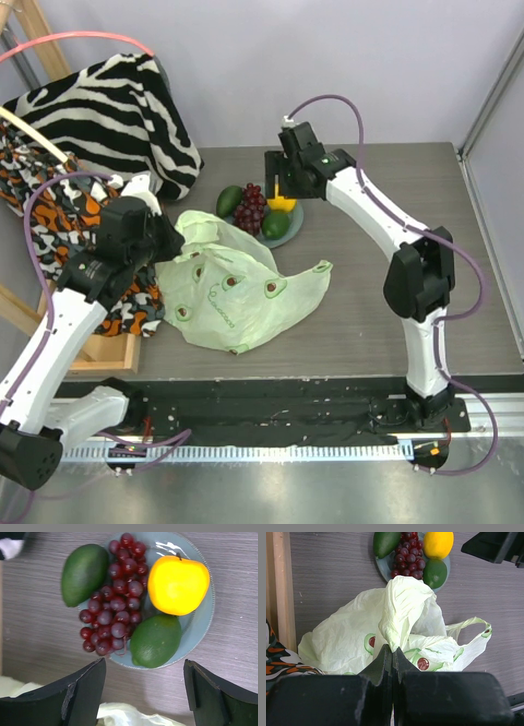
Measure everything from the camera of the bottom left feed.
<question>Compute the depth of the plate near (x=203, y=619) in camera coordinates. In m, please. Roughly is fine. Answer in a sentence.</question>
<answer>In this image, the depth of the plate near (x=203, y=619) is roughly 0.27 meters.</answer>
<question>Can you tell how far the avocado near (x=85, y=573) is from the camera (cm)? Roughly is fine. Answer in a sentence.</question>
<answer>The depth of the avocado near (x=85, y=573) is 24 centimeters.</answer>
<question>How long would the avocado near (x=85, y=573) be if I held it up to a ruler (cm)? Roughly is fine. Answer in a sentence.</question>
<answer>A ruler laid along the avocado near (x=85, y=573) would read about 9 centimeters.</answer>
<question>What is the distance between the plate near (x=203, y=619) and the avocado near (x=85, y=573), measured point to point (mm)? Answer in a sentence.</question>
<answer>From the plate near (x=203, y=619) to the avocado near (x=85, y=573) it is 180 millimeters.</answer>
